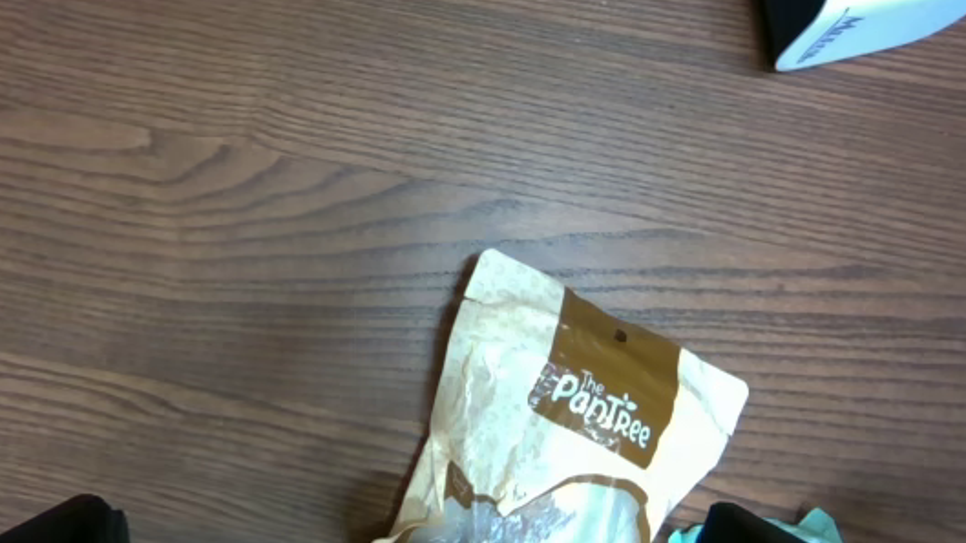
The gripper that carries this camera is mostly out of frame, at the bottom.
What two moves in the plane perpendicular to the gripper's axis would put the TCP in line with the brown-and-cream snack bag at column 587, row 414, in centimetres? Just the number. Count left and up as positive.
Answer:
-8.2, -7.8
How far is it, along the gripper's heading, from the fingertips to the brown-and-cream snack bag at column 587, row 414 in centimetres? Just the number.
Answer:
14.4
